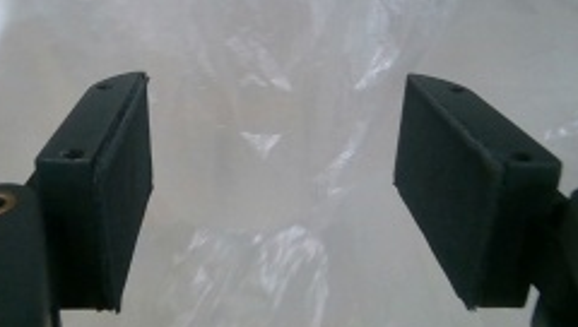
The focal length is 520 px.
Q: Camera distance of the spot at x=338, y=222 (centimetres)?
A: 24 centimetres
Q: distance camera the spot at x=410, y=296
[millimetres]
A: 236 millimetres
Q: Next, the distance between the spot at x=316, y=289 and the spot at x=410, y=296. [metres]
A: 0.04 metres
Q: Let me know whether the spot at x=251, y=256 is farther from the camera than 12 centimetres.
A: Yes
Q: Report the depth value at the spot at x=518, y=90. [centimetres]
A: 14 centimetres
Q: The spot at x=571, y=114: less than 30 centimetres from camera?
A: Yes
